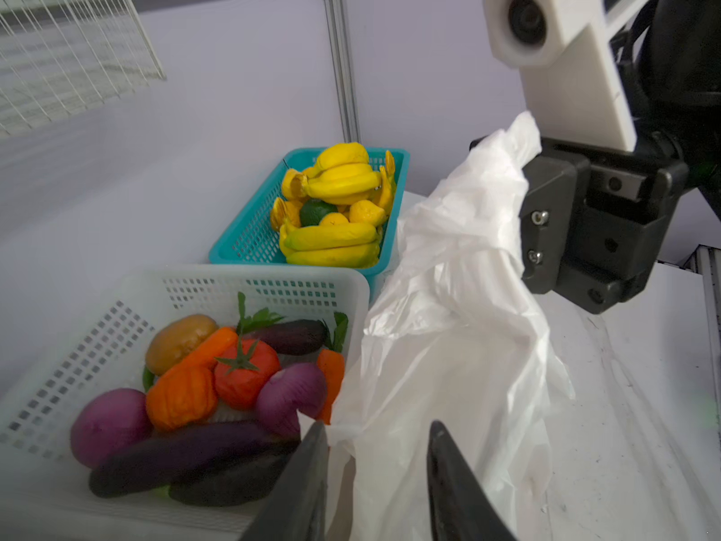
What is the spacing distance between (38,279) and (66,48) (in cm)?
25.8

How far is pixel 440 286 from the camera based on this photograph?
0.11m

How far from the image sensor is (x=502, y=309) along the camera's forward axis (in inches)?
3.72

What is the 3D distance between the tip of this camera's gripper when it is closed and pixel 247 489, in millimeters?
278

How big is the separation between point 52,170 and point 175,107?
0.17 metres

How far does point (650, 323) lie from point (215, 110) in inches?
28.57

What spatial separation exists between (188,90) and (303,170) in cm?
24.8

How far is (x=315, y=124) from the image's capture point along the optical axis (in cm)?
69.6

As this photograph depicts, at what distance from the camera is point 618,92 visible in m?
0.12

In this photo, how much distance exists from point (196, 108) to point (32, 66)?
177mm

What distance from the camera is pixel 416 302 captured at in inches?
4.41

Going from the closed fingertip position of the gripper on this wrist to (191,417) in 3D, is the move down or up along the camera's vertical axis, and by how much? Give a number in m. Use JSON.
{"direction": "down", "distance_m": 0.098}

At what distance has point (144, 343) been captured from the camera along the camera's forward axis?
44.8 cm

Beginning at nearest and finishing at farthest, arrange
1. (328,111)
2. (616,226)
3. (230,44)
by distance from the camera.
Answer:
1. (616,226)
2. (230,44)
3. (328,111)

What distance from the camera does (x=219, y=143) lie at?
53.4 cm

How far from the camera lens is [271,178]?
1.930 ft

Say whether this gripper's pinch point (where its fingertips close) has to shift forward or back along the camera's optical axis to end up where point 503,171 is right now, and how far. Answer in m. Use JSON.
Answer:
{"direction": "forward", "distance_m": 0.019}

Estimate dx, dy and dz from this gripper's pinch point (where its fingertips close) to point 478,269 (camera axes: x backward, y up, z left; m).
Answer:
(-0.007, 0.050, -0.035)

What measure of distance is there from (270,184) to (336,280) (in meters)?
0.29

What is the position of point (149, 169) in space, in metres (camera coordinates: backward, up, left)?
(-0.466, 0.139, 0.307)

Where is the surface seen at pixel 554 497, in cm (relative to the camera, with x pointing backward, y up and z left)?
(-29.2, -21.1, -19.4)

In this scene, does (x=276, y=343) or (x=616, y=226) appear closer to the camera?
(x=616, y=226)

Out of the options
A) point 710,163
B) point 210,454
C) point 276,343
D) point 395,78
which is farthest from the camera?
point 395,78

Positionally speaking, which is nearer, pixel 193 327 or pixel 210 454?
pixel 210 454

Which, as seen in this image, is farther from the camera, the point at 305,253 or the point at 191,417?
the point at 305,253

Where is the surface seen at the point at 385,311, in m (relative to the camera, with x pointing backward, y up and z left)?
(-0.115, -0.014, -0.010)

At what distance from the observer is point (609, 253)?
0.443 ft
